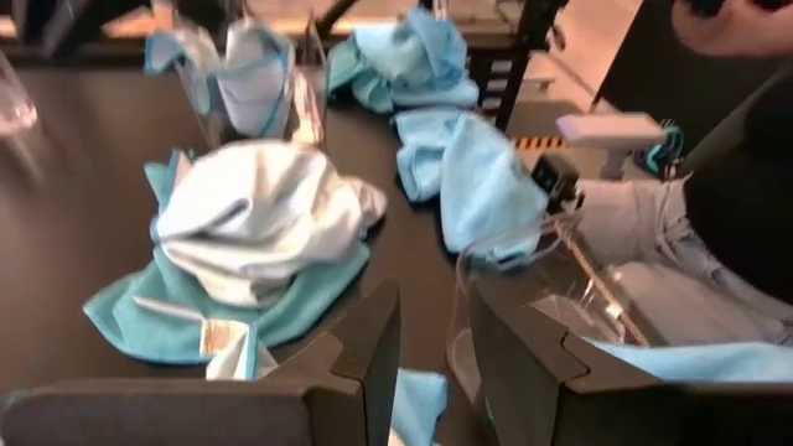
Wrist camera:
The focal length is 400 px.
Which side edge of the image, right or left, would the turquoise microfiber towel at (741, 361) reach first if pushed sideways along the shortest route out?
right

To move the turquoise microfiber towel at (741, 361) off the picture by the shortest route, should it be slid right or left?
right

